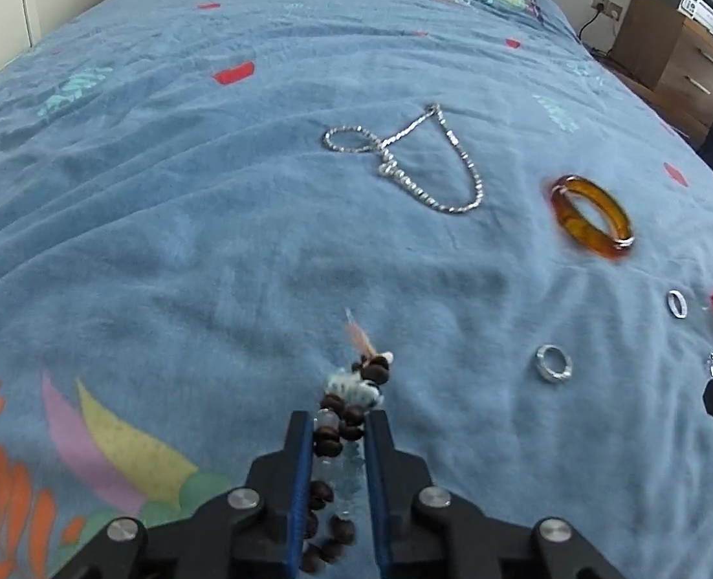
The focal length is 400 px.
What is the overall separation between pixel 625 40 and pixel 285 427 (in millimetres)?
2143

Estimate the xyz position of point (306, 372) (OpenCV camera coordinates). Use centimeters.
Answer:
(-2.0, 3.4, 15.9)

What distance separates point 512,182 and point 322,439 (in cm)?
22.4

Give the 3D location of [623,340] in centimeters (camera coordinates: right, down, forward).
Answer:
(15.5, 2.6, 19.2)

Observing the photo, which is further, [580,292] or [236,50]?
[236,50]

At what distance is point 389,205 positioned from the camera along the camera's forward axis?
0.732 feet

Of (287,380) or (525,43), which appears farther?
(525,43)

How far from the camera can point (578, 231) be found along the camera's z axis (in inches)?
9.50

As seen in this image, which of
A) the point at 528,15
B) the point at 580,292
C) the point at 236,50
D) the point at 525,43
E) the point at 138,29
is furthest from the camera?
the point at 528,15

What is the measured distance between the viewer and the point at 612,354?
18.5 centimetres

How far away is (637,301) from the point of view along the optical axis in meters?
0.213

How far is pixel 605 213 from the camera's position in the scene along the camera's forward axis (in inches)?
10.56

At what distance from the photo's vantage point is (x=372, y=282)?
189 millimetres

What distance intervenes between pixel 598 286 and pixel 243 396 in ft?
0.687

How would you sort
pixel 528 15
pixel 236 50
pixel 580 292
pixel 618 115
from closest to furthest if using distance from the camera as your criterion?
pixel 580 292 < pixel 236 50 < pixel 618 115 < pixel 528 15

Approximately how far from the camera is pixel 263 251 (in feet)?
0.619

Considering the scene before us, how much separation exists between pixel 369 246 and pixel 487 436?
0.108 m

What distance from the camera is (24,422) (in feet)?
0.400

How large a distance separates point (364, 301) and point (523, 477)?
10.7 cm

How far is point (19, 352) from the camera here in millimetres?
140

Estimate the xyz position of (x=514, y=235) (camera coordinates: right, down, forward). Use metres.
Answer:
(0.095, -0.033, 0.225)

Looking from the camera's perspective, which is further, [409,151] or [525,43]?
[525,43]

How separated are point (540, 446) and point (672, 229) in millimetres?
287
